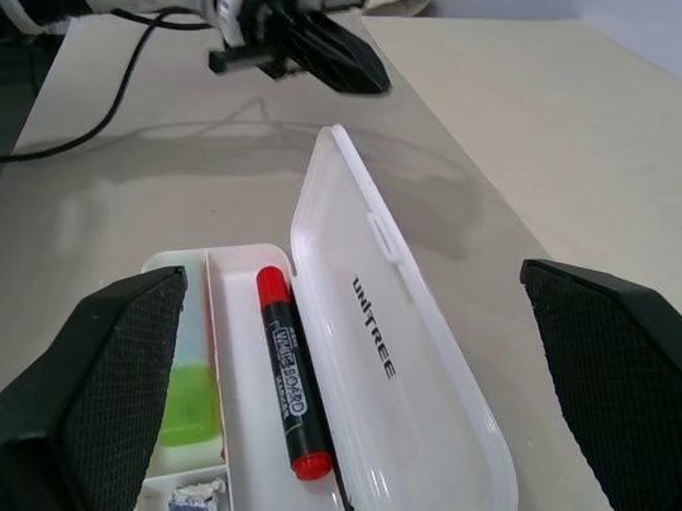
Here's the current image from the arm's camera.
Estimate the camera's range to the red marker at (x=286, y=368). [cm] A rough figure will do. About 25 cm
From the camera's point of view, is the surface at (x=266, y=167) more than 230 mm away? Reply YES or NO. YES
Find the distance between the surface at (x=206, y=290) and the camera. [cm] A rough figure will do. About 29 cm
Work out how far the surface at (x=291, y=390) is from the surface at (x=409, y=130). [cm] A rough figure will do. About 31 cm
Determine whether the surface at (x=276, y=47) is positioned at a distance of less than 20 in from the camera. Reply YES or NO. YES
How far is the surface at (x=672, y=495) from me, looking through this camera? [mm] About 64 mm
